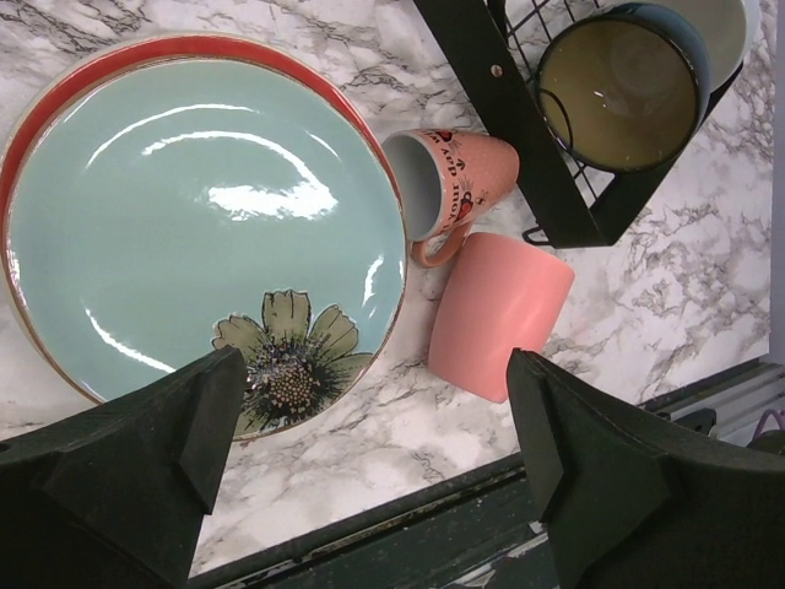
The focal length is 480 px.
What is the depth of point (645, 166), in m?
0.373
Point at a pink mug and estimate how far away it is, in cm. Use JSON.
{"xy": [505, 293], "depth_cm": 31.2}
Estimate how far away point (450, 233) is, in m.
0.367
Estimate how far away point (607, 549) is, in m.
0.086
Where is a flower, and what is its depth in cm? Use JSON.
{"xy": [301, 371], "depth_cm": 28.2}
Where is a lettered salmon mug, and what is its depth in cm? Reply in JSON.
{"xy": [454, 174], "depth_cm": 28.5}
